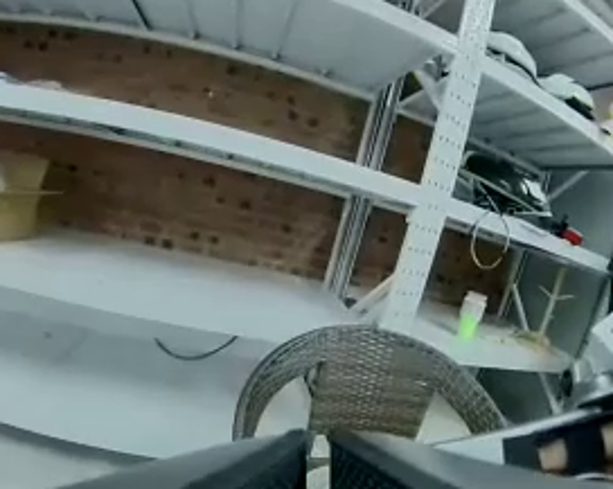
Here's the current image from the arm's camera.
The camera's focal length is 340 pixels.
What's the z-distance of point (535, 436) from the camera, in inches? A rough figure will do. 5
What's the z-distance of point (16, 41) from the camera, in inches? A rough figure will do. 43
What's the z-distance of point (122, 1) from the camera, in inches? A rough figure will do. 36
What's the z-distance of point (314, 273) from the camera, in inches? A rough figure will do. 60
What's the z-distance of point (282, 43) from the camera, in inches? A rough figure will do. 43
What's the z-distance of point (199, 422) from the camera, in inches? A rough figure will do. 38
